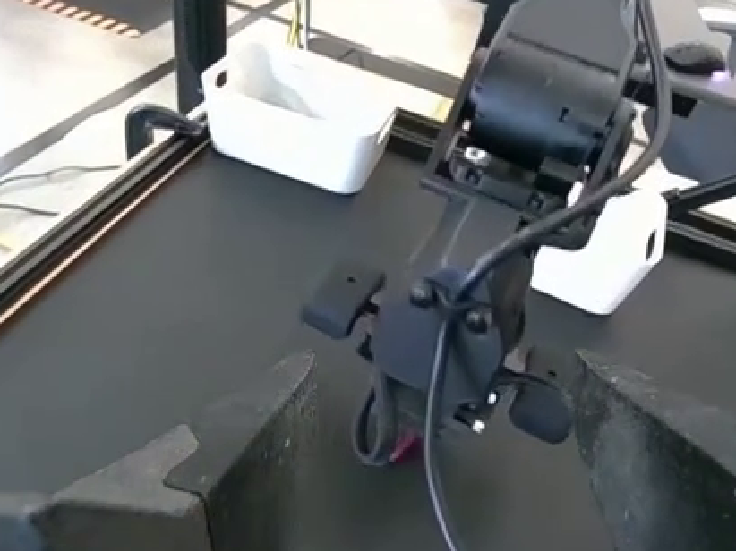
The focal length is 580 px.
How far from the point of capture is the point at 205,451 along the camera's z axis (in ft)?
0.23

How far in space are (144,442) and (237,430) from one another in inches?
14.33

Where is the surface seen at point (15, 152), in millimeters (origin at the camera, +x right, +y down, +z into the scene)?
(-1161, -404, 1946)

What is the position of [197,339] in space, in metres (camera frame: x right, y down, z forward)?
(-0.135, 0.051, 0.467)

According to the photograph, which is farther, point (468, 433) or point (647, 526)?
point (468, 433)

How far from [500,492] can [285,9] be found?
3160 mm

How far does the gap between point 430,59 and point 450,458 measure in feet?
8.59

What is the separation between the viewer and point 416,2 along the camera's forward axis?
3.28m

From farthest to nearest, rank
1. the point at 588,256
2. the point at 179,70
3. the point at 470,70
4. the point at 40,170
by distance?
the point at 40,170, the point at 179,70, the point at 588,256, the point at 470,70

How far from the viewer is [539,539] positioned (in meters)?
0.39

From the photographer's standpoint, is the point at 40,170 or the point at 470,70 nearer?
the point at 470,70

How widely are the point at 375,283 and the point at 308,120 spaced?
26.0cm

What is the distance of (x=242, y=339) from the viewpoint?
0.47 meters

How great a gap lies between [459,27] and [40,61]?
200.1 cm

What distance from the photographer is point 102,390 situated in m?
0.42

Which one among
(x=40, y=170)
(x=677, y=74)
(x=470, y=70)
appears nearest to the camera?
(x=470, y=70)

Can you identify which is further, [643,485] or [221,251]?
[221,251]

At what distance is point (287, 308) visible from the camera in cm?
50.6

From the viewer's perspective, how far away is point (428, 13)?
3176 mm

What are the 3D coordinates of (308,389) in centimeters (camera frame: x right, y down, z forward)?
(-1.0, 1.9, 9.7)

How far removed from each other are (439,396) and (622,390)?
7.49 inches

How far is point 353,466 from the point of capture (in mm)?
410

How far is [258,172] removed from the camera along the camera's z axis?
0.64 m
